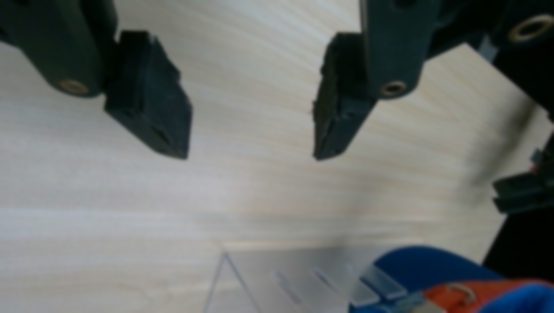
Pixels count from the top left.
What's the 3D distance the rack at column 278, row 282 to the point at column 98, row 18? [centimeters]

Somewhere around 18.1 centimeters.

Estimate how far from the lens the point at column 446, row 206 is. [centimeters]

I'd estimate 37.3 centimeters.

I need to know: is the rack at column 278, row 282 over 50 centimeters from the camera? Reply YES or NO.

NO

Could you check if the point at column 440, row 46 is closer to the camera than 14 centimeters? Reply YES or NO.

YES

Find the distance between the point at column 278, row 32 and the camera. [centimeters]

17.2 centimeters from the camera.

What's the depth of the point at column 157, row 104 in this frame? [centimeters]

Its depth is about 7.7 centimeters.

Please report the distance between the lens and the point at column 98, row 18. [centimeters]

About 6.2 centimeters from the camera.

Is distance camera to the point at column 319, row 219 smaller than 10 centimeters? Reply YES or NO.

NO

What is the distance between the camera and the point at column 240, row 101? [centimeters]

I'd estimate 17.5 centimeters.

